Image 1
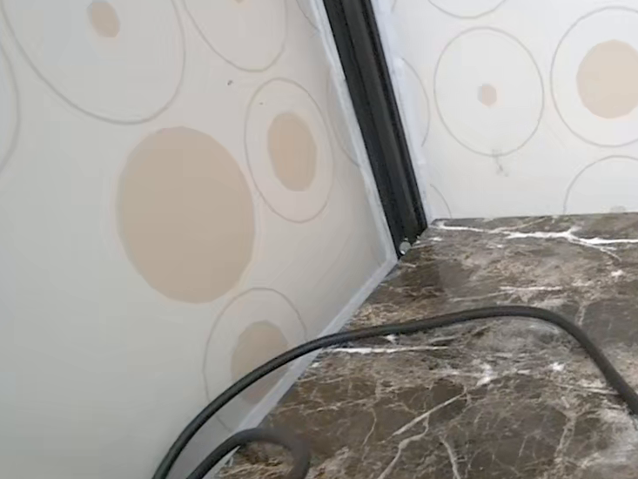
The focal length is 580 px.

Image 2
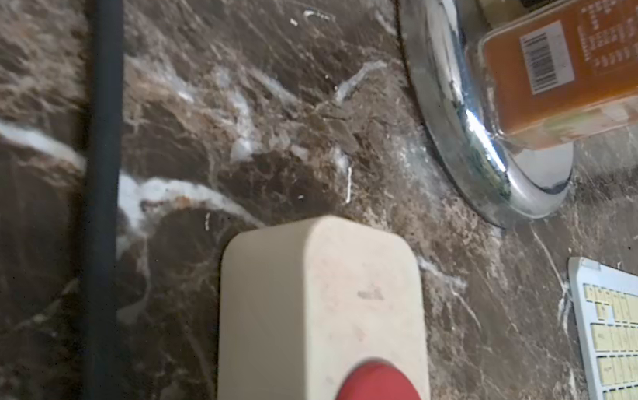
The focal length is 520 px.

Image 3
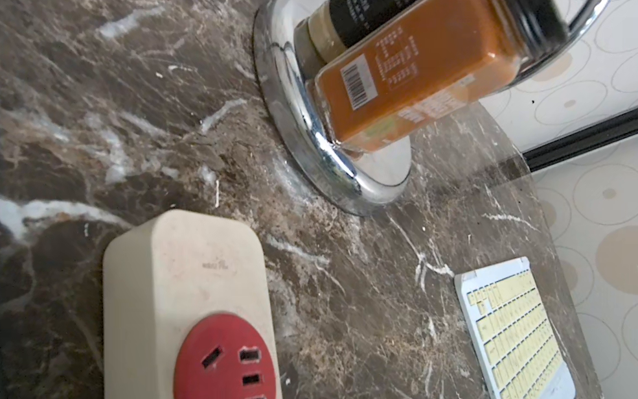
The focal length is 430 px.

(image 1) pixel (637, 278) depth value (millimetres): 363
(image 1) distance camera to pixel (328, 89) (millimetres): 541
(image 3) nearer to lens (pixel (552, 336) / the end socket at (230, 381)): end socket at (230, 381)
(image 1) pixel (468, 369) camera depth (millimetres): 345
